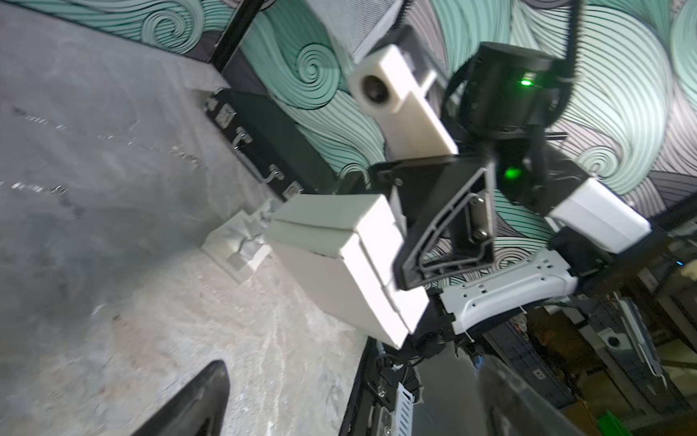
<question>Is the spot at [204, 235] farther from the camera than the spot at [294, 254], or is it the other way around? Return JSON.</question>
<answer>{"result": "spot at [204, 235]"}</answer>
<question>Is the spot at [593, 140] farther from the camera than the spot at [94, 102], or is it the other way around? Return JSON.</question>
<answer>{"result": "spot at [593, 140]"}</answer>
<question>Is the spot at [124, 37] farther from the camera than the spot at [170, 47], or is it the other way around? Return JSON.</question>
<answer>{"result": "spot at [170, 47]"}</answer>
